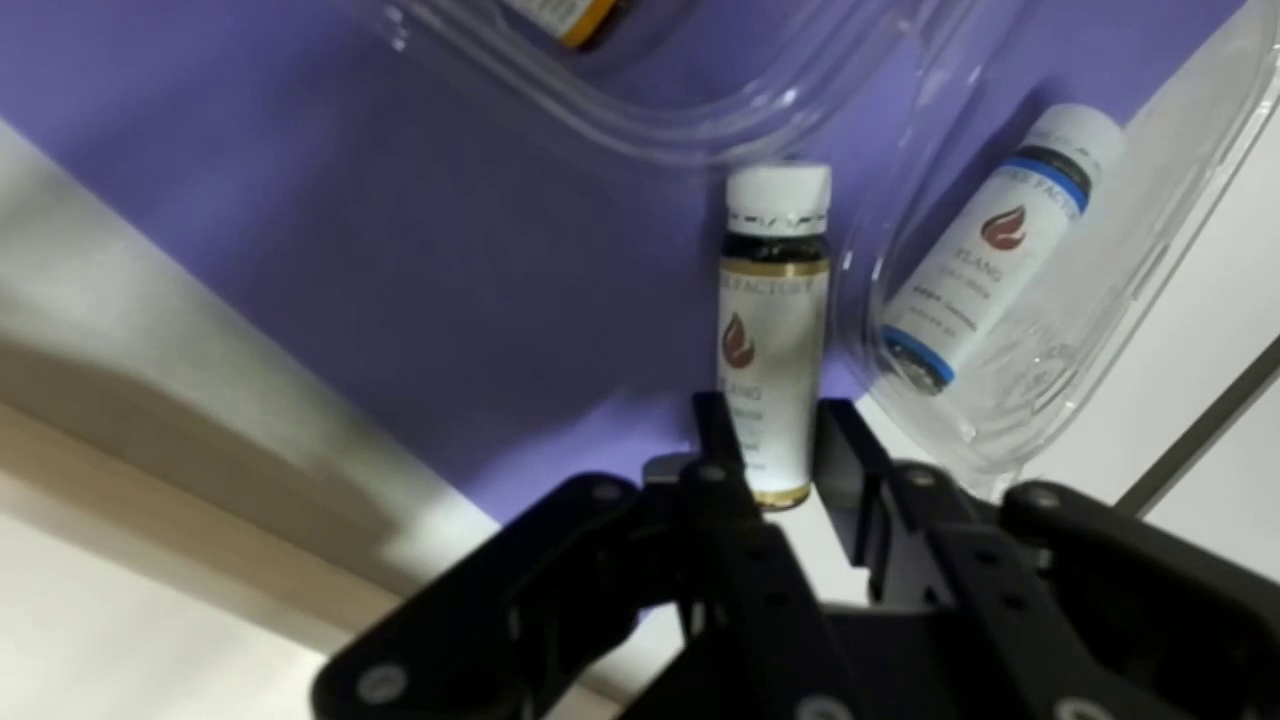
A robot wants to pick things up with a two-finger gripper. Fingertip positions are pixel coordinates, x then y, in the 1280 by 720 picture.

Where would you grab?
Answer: [[911, 139], [1035, 297]]

